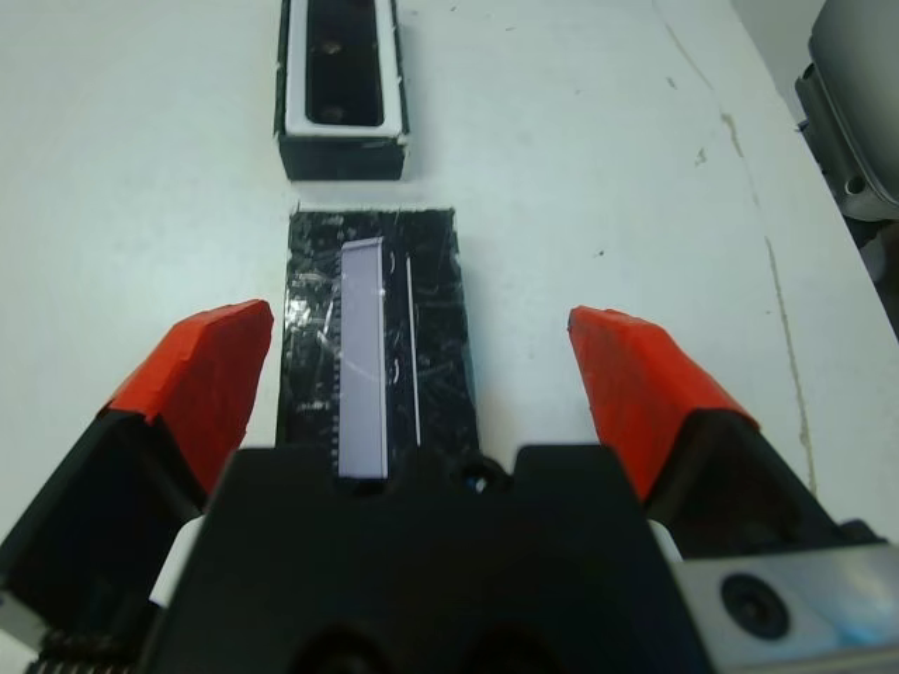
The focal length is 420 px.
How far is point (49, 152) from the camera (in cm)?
17.6
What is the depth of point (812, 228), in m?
0.187
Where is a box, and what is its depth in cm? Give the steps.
Location: (340, 132)
Edge pixels: (277, 90), (403, 90)
Apparent span = 403 - 277 = 126 px
Actual span ≈ 4.9 cm
Depth = focal length × actual span / apparent span = 420 × 4.9 / 126 = 16.3 cm
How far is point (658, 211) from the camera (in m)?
0.186
